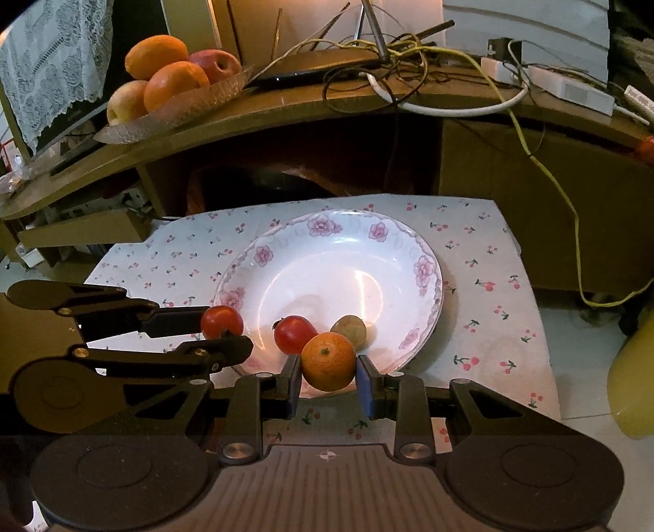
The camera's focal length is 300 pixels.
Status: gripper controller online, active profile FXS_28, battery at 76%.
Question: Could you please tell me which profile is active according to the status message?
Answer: The active profile is FXS_28.

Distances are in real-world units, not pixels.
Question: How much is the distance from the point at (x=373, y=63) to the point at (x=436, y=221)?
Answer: 24.2cm

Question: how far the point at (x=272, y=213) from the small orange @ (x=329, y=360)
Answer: 26.9cm

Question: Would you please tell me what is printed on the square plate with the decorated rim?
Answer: The plate is actually round rather than square, and its rim is decorated with pink flowers.

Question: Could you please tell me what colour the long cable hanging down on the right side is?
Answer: The long cable hanging down on the right is yellow.

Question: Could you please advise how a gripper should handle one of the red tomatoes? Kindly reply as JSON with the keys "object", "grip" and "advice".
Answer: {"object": "red tomato", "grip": "gentle", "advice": "Close the jaws slowly and use light force so the skin does not split."}

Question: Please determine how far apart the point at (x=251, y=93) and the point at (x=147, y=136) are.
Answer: 16.5cm

